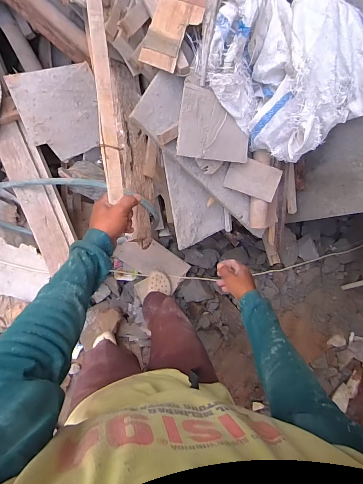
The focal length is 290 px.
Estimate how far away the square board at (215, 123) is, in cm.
81.5
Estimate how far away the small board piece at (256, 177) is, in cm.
94.8
